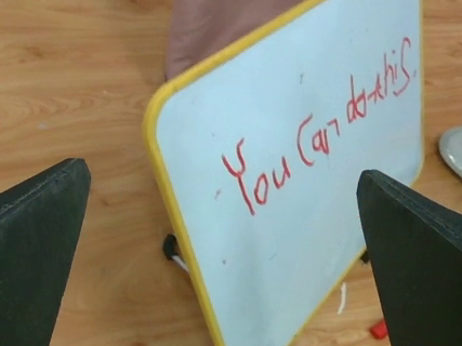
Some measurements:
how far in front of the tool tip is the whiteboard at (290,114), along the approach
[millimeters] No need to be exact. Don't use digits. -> One hundred thirty-nine millimetres
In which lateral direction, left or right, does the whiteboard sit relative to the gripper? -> Right
